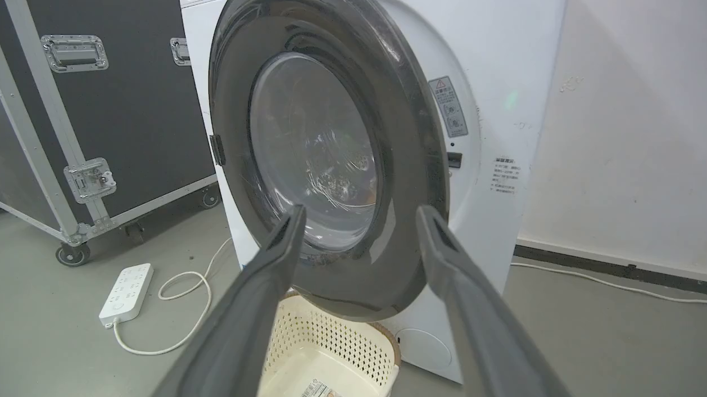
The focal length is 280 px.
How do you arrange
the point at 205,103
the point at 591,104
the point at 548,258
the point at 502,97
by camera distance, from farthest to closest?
the point at 548,258
the point at 591,104
the point at 205,103
the point at 502,97

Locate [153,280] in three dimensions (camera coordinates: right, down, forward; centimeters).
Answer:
(-67.9, 27.9, 91.5)

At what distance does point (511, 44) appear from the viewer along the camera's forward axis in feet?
0.974

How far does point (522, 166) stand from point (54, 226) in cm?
133.7

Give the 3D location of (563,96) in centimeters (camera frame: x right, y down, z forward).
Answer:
(55.4, -27.0, 70.5)

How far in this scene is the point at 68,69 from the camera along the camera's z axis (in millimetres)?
780

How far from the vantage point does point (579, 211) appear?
78.9 cm

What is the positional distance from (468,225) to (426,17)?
28.0cm

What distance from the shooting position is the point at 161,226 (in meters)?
1.265

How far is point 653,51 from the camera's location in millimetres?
588

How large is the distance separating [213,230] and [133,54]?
2.365 ft

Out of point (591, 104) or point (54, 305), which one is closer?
point (591, 104)

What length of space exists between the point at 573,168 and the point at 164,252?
4.689 feet

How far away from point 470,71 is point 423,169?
17.1 cm

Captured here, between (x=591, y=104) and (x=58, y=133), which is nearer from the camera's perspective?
(x=591, y=104)

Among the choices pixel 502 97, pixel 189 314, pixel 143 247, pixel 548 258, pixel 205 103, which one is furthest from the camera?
pixel 143 247

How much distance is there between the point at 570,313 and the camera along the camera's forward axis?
712 millimetres

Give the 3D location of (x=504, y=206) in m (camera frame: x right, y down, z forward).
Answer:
(0.201, 0.011, 0.365)

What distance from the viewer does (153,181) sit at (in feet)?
3.522

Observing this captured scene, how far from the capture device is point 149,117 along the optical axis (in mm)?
1019

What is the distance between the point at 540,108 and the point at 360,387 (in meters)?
0.600

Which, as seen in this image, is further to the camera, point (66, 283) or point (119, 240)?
point (119, 240)

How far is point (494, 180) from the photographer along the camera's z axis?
14.12 inches
